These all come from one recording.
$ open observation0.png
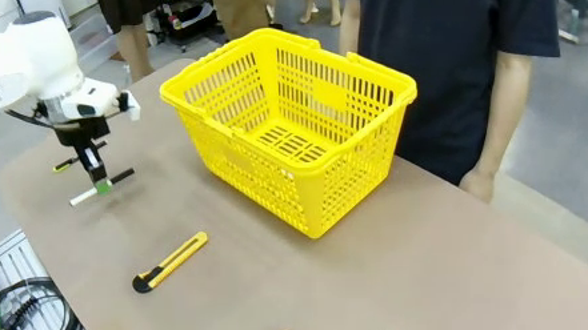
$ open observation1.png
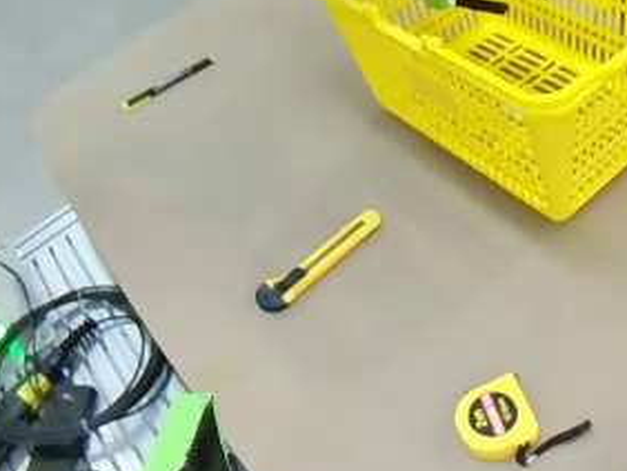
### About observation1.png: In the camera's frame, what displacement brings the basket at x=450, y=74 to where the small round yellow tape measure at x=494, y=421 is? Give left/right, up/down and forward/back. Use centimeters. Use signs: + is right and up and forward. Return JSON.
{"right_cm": 3.3, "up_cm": -27.3, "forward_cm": -7.2}

